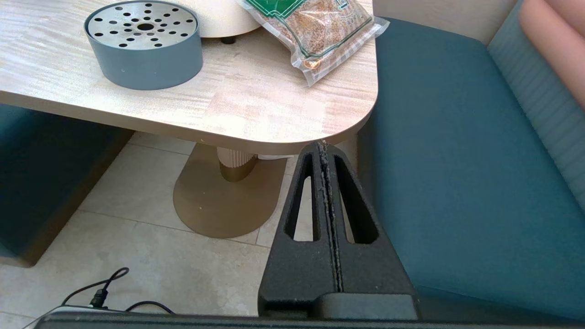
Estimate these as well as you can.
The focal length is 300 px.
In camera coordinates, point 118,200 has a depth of 0.99 meters.
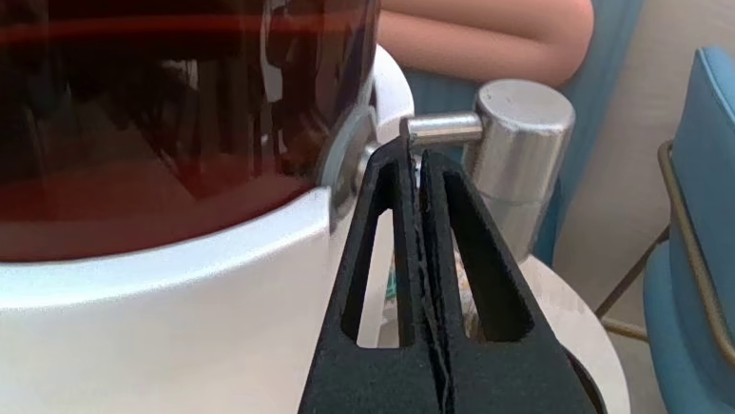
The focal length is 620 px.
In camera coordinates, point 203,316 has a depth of 0.17 meters.
